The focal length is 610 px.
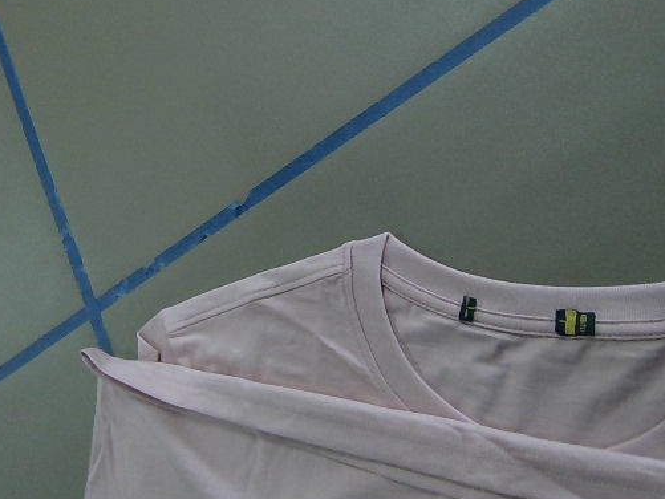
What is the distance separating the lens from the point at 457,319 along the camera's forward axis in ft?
1.022

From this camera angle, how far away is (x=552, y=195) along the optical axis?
0.985ft

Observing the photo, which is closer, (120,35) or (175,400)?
(175,400)

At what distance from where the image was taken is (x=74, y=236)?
42.8cm

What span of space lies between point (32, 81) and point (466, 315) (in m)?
0.373

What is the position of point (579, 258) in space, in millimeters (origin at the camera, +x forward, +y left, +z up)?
(292, -118, -4)

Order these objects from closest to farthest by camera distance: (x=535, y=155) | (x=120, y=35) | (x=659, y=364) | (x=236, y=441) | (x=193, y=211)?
(x=659, y=364) < (x=535, y=155) < (x=236, y=441) < (x=193, y=211) < (x=120, y=35)

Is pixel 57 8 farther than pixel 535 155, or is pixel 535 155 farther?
pixel 57 8

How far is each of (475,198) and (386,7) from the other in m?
0.127

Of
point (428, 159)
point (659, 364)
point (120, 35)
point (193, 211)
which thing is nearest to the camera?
point (659, 364)

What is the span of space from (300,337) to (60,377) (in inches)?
7.12

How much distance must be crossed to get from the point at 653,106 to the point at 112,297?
336 mm

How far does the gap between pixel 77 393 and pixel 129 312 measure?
65 millimetres

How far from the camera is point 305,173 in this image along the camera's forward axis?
14.14 inches

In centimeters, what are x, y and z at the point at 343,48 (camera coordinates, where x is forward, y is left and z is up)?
(36.0, -0.6, 11.9)

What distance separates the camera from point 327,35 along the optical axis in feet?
1.201

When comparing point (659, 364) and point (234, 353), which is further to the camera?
point (234, 353)

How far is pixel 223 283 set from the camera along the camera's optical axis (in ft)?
1.222

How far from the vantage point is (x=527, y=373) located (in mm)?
295

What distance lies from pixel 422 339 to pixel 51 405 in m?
0.259

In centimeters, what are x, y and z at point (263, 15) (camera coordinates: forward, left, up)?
(38.7, 4.4, 14.9)

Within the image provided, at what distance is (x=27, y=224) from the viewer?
0.449 metres

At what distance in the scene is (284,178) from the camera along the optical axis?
365 mm
